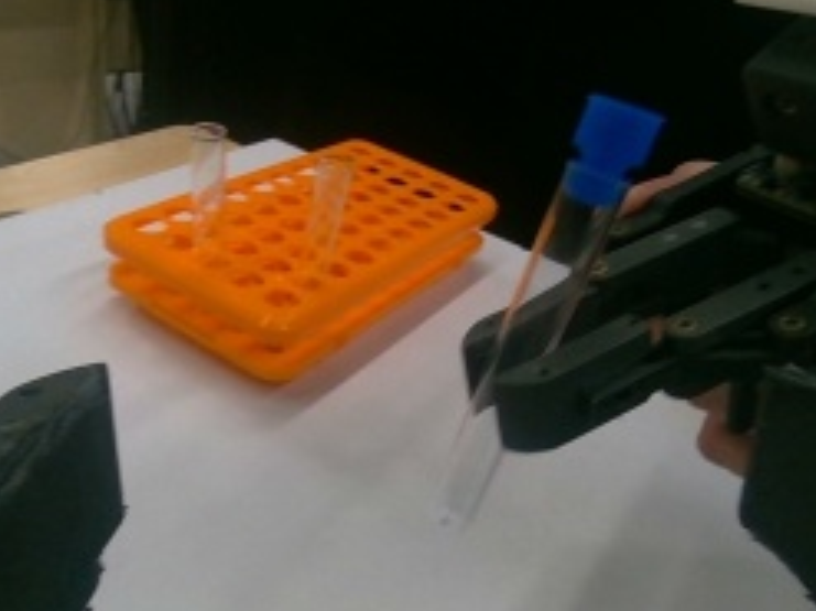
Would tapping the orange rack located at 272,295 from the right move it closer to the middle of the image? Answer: No
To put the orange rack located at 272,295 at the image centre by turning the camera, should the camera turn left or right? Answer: Left
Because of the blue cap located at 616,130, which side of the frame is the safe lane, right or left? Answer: Left
